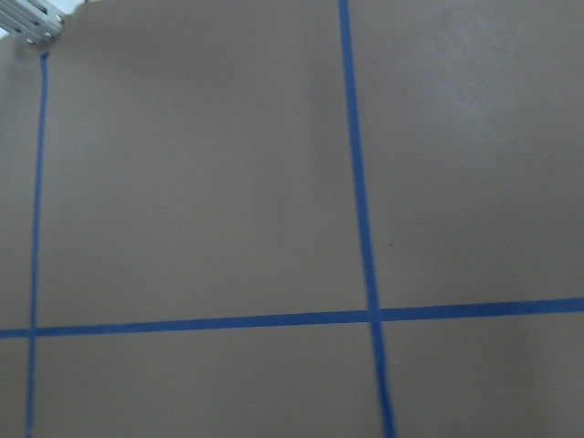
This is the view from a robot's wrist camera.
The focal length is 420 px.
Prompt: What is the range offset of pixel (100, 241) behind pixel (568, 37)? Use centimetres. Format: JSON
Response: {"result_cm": 12.6}

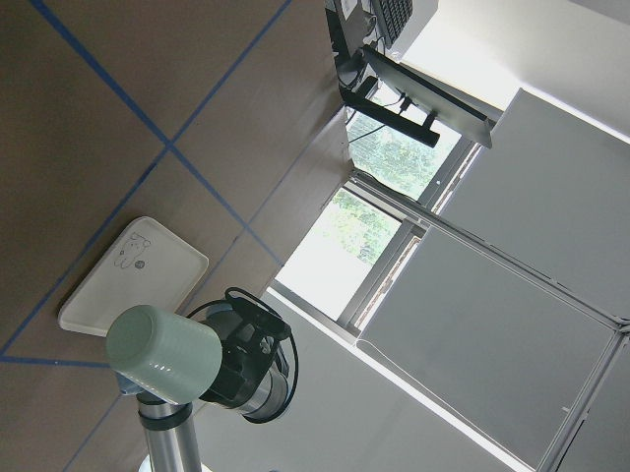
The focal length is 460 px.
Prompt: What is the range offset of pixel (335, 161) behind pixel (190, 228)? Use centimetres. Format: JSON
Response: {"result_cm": 45.6}

